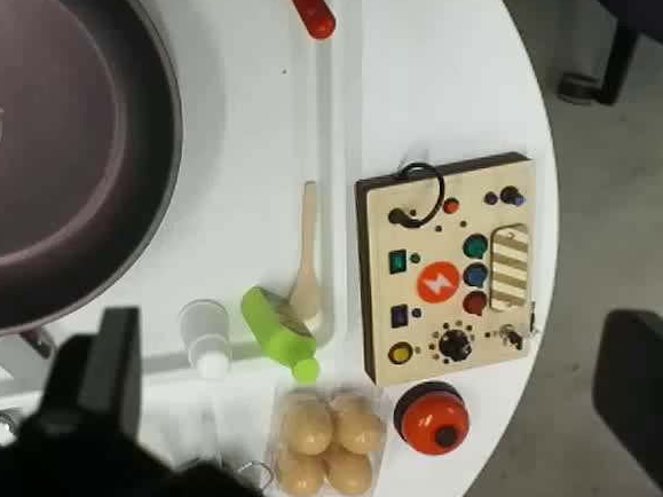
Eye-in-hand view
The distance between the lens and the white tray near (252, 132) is 0.671m.
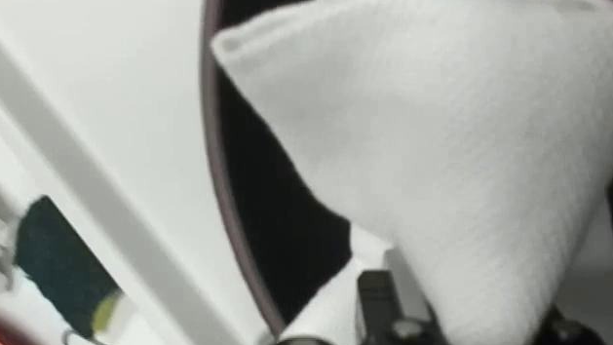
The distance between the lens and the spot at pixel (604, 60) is 0.121m.
